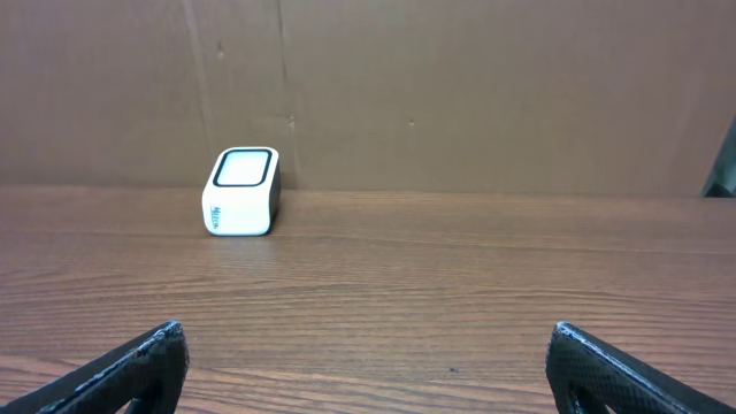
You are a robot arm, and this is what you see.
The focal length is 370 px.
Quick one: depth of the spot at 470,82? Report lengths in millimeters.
approx. 556mm

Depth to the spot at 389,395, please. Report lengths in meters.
approx. 0.283m

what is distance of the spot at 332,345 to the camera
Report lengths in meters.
approx. 0.328m

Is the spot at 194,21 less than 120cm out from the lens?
yes

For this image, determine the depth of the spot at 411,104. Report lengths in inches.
approx. 22.8in

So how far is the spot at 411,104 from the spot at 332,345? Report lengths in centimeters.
approx. 38.9cm

